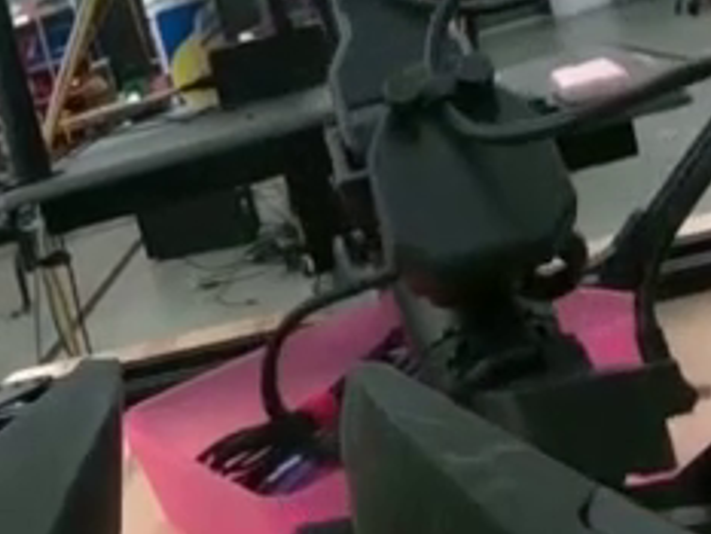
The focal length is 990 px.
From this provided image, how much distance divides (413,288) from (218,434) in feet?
0.962

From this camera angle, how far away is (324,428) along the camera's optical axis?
23.53 inches

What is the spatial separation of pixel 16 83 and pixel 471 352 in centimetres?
81.5

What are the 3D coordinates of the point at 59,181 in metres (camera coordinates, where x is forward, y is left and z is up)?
(1.098, 0.341, 0.098)

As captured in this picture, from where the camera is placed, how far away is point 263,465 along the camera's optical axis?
572 millimetres

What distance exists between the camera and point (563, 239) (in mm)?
329

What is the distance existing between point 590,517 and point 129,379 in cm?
76.5

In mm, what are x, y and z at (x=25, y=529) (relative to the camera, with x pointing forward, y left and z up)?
(64, 22, -18)

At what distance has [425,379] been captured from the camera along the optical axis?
0.395 metres

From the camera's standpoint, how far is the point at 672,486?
383 millimetres

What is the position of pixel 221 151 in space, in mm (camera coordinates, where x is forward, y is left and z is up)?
(1087, 151, 128)

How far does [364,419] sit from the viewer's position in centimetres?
9.9

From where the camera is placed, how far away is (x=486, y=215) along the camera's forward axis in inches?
12.87

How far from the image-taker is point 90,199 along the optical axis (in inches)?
43.35

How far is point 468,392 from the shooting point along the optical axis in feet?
1.204
